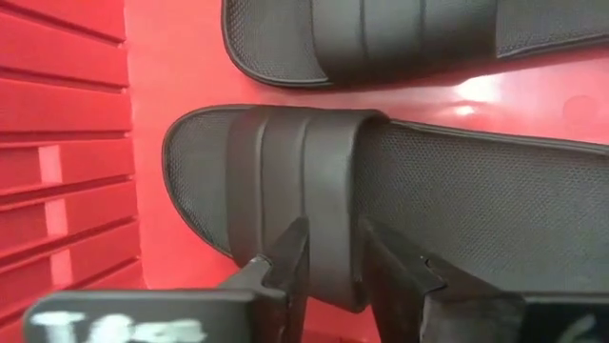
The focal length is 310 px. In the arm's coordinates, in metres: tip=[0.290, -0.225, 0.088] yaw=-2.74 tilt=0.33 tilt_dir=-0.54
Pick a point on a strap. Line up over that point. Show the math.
Strap: pixel (333, 258)
Where the gripper would land: (342, 208)
Error right in the image ≈ -0.004 m
Error up in the image ≈ -0.024 m
Image right, in the arm's axes = (cos(yaw), sin(yaw)) = (cos(-2.74), sin(-2.74)) = (-0.920, -0.391)
Image up, in the arm's axes = (-sin(yaw), cos(yaw)) = (0.391, -0.920)
Move = error right · image right + error up · image up = -0.004 · (-0.920, -0.391) + (-0.024) · (0.391, -0.920) = (-0.006, 0.024) m
Goal = tip + move = (0.290, -0.225) + (-0.006, 0.024) = (0.284, -0.201) m
Length of the move = √((-0.006)² + 0.024²) = 0.025 m
Lined up to begin with (within 0.02 m)? 0.025 ≥ 0.02, so no
